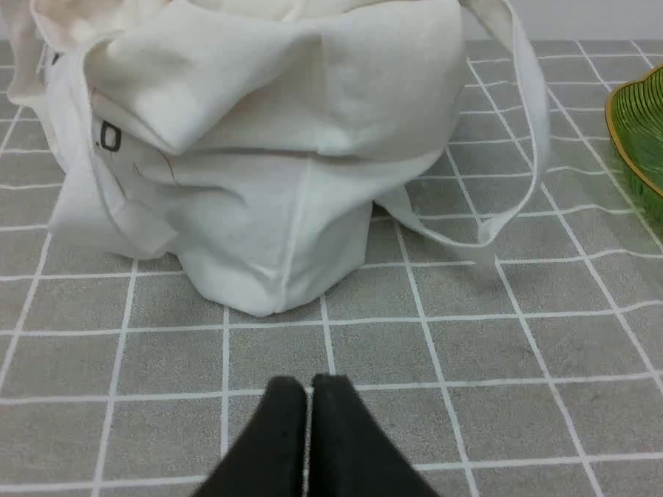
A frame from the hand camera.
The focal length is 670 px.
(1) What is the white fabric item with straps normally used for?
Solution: It is normally used for carrying things, such as shopping.
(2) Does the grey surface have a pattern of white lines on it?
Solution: Yes, a grid of white lines.
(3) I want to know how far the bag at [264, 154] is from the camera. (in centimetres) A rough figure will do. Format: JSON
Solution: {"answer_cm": 25}
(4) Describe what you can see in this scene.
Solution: A crumpled white cloth bag with straps sits on a grey surface marked with a grid of white lines. Part of a green, ribbed dish with a gold-coloured rim shows at the right edge. The dark tips of a gripper are at the bottom of the view.
